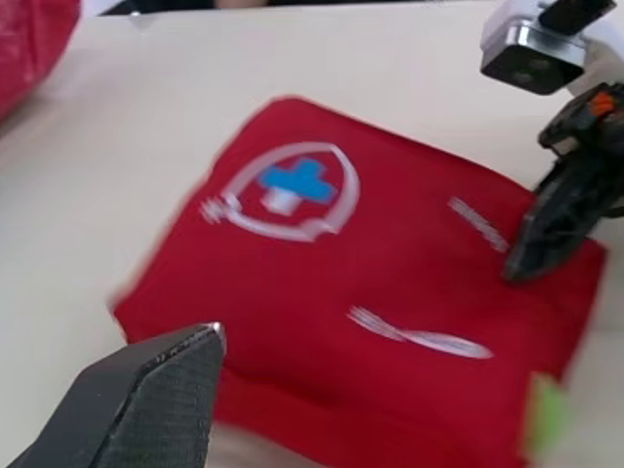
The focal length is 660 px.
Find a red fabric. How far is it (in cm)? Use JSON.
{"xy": [339, 373], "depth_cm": 23.4}
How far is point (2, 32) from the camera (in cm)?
50.2
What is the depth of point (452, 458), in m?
0.223
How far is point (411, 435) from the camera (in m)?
0.226
